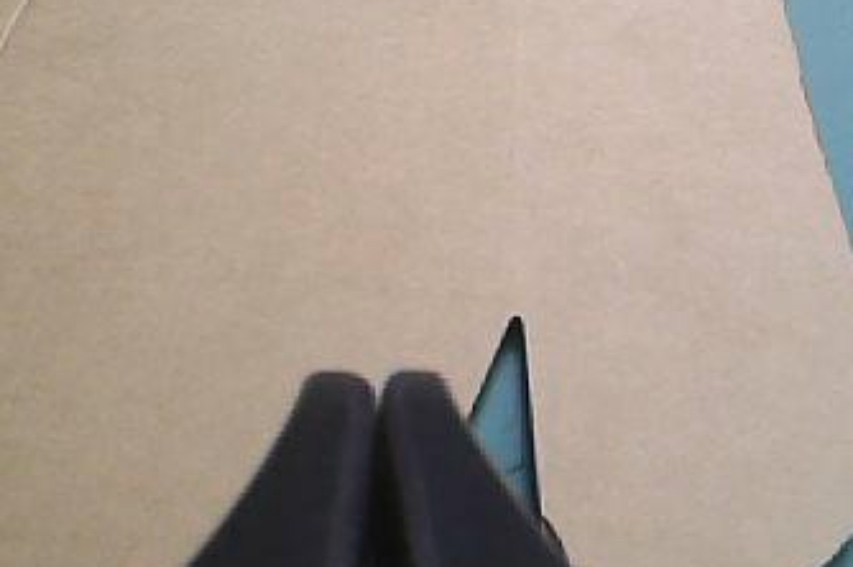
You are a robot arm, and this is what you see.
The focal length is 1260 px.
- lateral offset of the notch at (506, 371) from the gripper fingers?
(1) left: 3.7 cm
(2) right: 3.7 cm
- 2
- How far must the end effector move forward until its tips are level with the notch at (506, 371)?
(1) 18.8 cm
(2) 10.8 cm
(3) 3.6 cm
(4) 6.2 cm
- 1
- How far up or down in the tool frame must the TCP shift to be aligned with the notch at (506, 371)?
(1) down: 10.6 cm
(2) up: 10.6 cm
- 1
